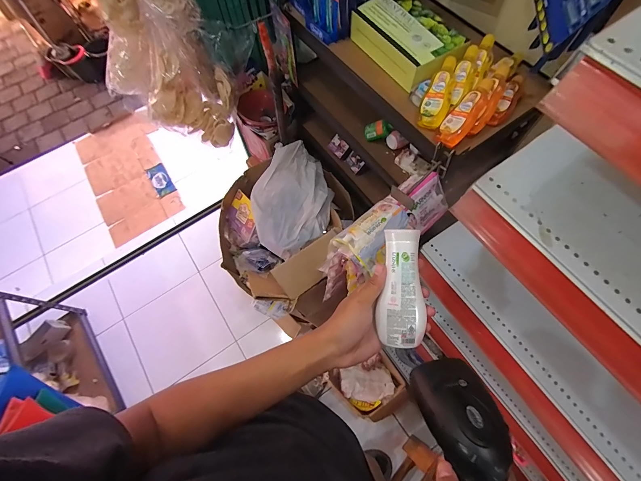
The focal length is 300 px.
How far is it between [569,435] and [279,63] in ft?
3.409

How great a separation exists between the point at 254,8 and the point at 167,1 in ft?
1.177

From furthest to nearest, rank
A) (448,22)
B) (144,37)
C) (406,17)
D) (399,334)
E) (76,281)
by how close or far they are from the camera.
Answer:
(76,281)
(144,37)
(448,22)
(406,17)
(399,334)

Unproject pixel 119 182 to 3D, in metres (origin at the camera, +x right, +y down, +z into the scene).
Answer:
(-1.358, -0.390, 2.022)

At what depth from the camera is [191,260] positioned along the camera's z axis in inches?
61.56

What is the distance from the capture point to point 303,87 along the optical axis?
3.043 ft

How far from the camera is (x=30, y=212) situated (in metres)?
1.970

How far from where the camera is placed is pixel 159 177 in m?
2.007

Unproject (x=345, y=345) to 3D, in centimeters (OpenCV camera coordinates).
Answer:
(2.9, 11.9, 33.8)

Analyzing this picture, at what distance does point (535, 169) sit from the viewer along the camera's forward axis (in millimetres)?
380

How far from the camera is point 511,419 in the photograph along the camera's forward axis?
68.0 cm

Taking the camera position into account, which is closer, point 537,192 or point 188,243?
point 537,192

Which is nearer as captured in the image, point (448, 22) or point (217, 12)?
point (448, 22)

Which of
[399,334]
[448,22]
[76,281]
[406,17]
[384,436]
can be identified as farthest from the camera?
[76,281]

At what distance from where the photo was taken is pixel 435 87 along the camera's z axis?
550mm

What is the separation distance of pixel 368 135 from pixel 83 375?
5.240 feet

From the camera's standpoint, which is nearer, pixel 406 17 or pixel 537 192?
pixel 537 192

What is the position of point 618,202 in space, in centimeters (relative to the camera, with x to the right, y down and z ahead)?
(36.3, -4.6, 36.4)

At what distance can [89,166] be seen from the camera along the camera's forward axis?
6.645ft

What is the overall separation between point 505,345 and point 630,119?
441mm

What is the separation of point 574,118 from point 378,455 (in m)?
1.339

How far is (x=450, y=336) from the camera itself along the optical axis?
742mm

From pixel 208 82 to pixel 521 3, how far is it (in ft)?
2.808
